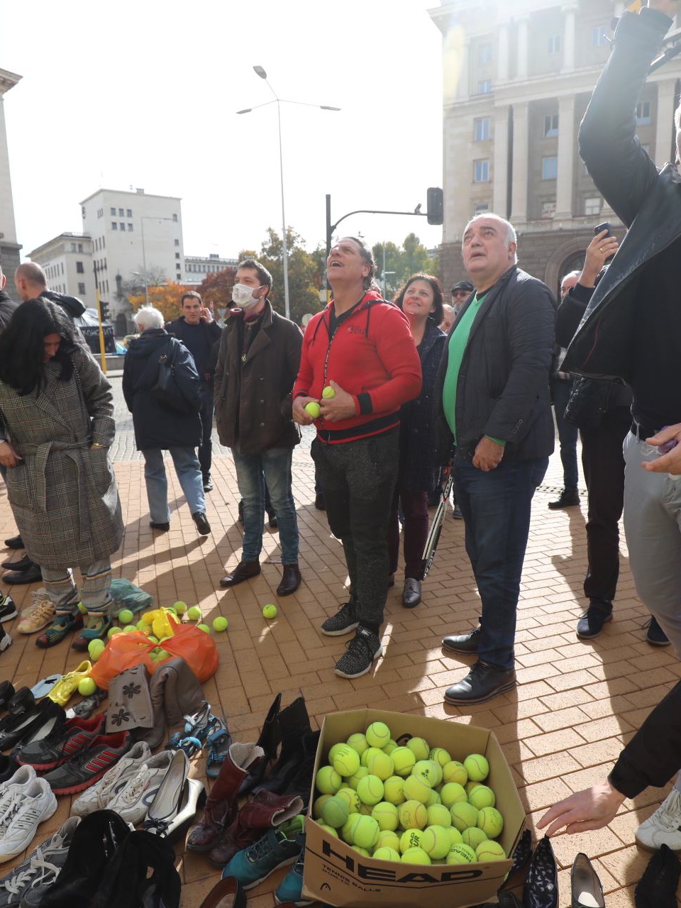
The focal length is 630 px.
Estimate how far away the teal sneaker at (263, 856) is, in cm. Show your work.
Opposite edges: (223, 877), (303, 825)
Actual size across the line of sight ≈ 32.9 cm
Size in the image = √((303 - 223)² + (877 - 825)²) = 95 px
Distance = focal length × actual size / size in the image = 630 × 32.9 / 95 = 218.2 cm
